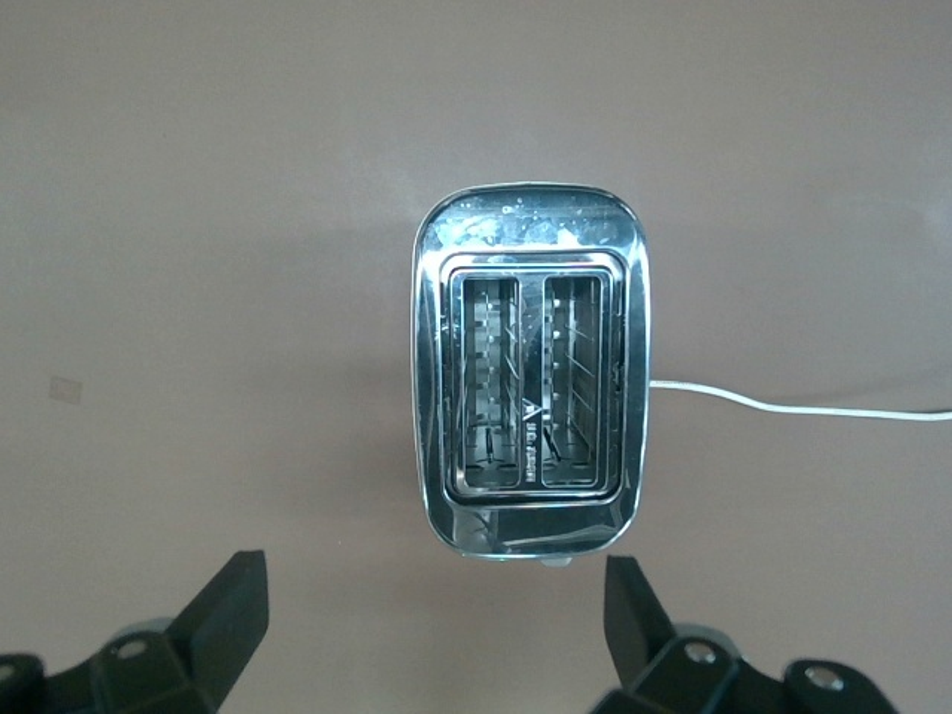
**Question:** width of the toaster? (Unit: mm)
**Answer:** 157 millimeters

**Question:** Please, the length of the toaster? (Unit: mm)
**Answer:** 250 millimeters

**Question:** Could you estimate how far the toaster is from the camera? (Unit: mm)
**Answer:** 376 millimeters

